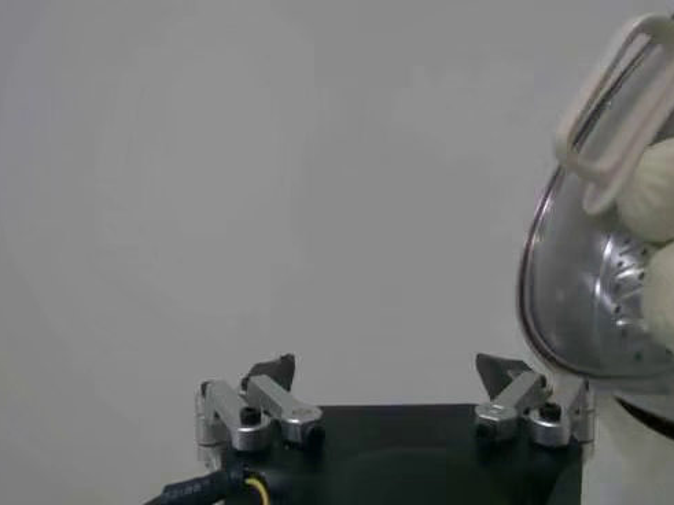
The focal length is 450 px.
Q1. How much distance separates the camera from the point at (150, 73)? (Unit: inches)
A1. 22.7 inches

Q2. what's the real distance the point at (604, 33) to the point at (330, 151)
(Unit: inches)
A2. 14.1 inches

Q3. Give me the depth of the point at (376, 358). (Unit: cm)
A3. 62.8 centimetres

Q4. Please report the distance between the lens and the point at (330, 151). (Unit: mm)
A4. 580 millimetres

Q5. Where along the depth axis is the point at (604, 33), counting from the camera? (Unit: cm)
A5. 51.6 centimetres

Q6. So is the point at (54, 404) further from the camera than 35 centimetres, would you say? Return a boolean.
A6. true

